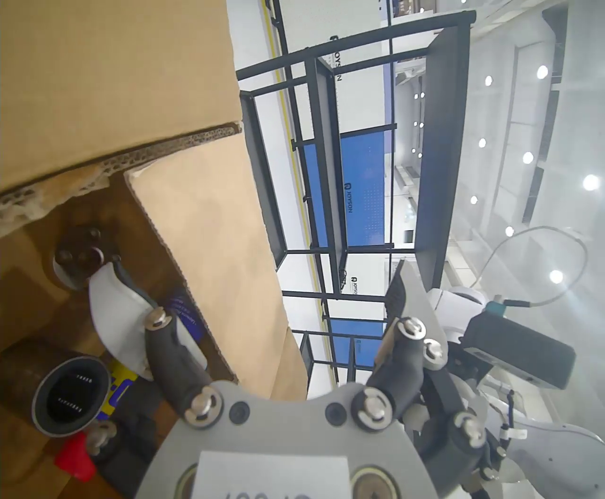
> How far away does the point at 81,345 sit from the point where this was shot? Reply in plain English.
The camera is separated from the point at 81,345 by 0.191 meters.
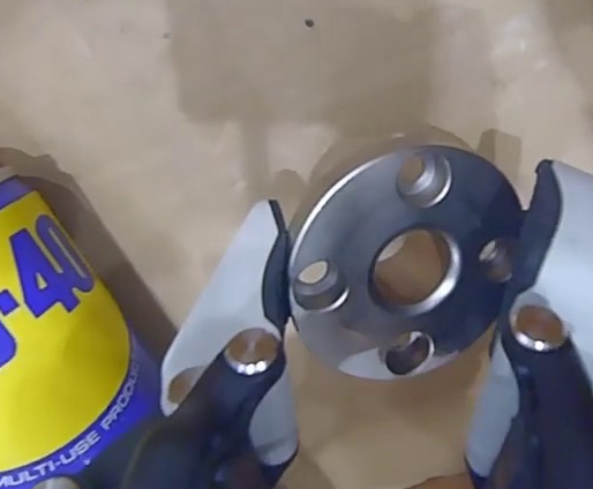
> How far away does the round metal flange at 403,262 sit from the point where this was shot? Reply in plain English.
The camera is separated from the round metal flange at 403,262 by 0.124 meters.
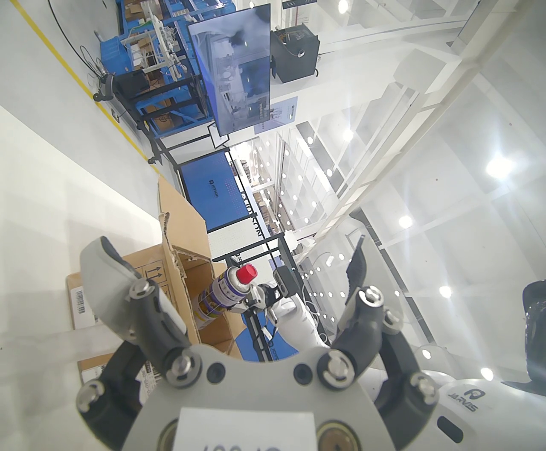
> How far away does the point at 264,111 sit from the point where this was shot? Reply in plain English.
The camera is separated from the point at 264,111 by 3.081 meters.
